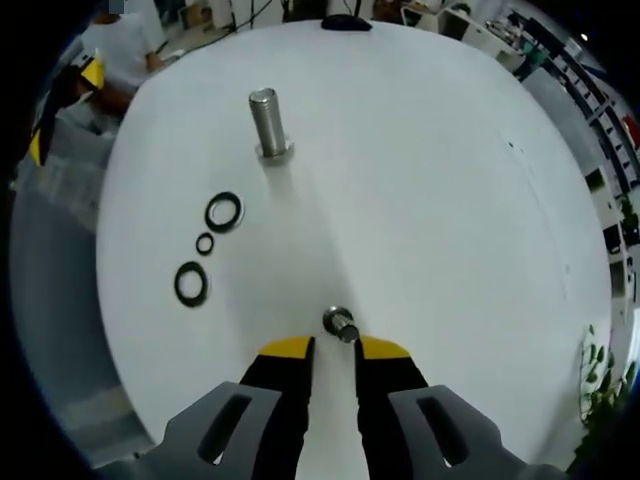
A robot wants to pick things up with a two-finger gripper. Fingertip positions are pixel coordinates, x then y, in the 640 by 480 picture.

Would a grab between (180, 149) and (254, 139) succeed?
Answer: No

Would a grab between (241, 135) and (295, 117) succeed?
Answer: Yes

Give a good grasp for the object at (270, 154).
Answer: [[243, 127], [296, 127]]

